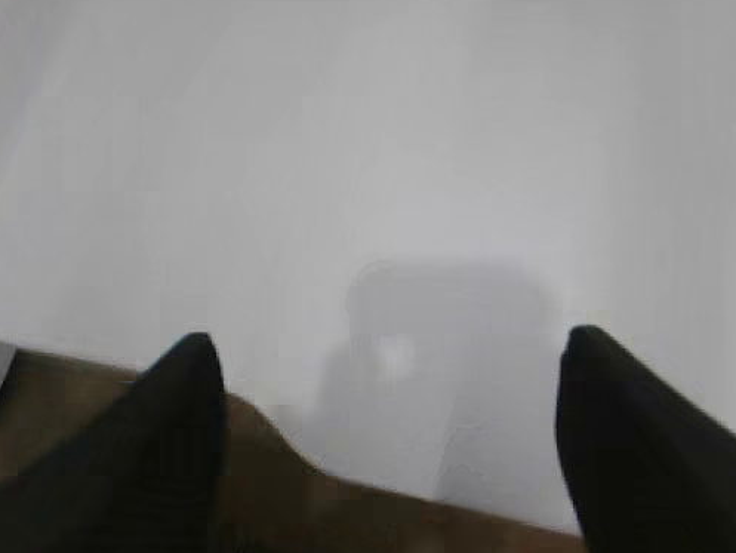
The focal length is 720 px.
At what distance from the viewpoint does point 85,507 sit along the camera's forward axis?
75 mm

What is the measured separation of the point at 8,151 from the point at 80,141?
3.6cm

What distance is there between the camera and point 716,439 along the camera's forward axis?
84 millimetres

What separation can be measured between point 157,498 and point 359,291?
0.722 ft

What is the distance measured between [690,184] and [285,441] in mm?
201

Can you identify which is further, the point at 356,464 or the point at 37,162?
the point at 37,162

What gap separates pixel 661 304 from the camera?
29.3 centimetres

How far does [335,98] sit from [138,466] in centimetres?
27.9

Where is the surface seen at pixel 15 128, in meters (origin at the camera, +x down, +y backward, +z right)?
(-0.073, -0.363, -0.172)

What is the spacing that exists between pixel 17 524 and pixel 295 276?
247 millimetres

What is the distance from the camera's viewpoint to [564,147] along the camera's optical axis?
0.320m

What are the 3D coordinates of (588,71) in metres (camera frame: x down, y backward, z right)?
(-0.095, -0.330, 0.103)

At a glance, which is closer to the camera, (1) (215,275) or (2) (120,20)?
(1) (215,275)

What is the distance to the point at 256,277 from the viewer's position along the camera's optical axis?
1.051ft

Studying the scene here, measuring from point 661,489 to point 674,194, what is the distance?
25.3cm

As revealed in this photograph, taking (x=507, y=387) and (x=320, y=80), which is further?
(x=320, y=80)

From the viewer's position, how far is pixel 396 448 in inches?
11.40

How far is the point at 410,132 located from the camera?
1.092 ft

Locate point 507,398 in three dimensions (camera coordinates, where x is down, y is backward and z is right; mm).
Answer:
(48, -290, 55)

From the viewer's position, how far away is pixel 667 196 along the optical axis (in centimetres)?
30.6

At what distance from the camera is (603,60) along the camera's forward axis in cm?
33.1
